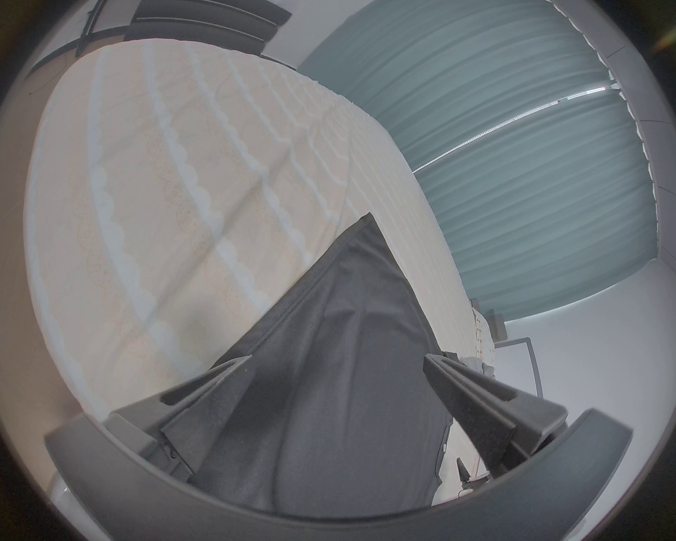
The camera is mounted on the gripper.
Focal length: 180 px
What is the direct line distance between the point at (214, 255) and the point at (378, 112) in millimeters?
Answer:
1728 mm.
how far is it the point at (250, 334) to the point at (238, 339)
Answer in millimeters.
Answer:
11 mm.
farther from camera: the point at (378, 112) than the point at (250, 334)?
Answer:
Yes.
Measure how far the point at (307, 285) and the point at (266, 225) are from each other. Answer in millimeters.
Answer:
75 mm.
